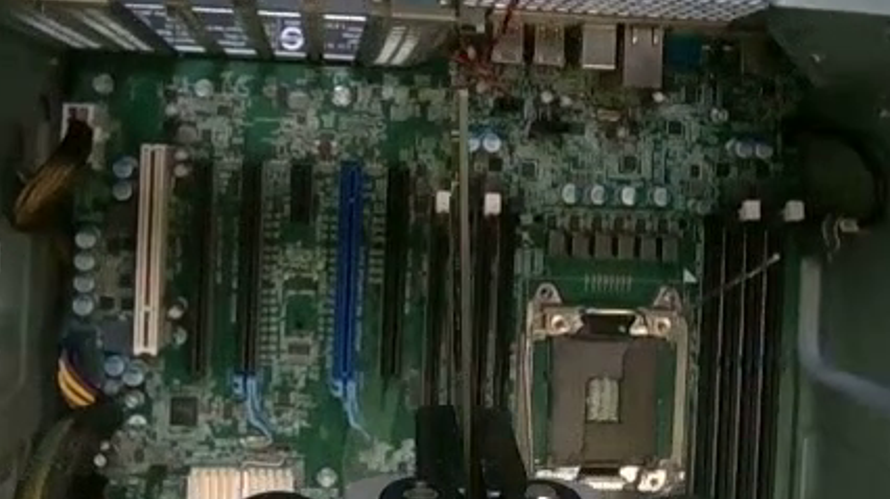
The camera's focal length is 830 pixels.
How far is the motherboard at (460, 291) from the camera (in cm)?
35.9
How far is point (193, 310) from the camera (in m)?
0.348
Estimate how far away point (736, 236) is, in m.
0.369
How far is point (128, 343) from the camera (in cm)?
34.1
